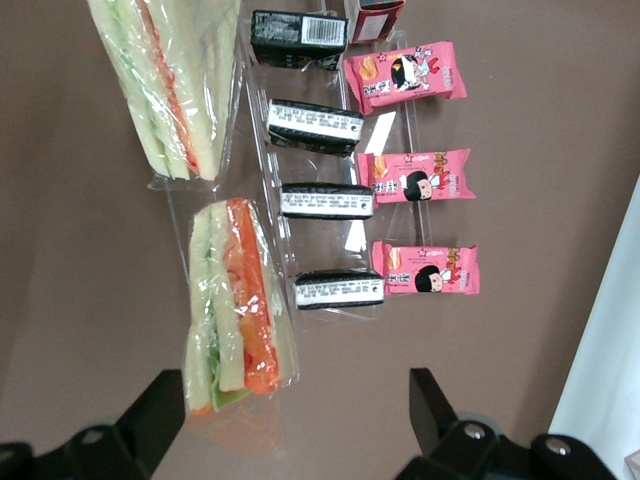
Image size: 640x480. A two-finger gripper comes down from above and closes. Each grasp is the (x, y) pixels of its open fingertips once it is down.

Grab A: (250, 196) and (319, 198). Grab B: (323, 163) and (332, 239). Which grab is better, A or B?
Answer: B

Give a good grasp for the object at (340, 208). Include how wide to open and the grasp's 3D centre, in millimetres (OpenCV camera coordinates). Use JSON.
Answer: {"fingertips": [[321, 230], [322, 173]], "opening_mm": 48, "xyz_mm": [-2, -33, 330]}

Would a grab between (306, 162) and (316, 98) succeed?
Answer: Yes

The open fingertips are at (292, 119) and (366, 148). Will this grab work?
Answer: No

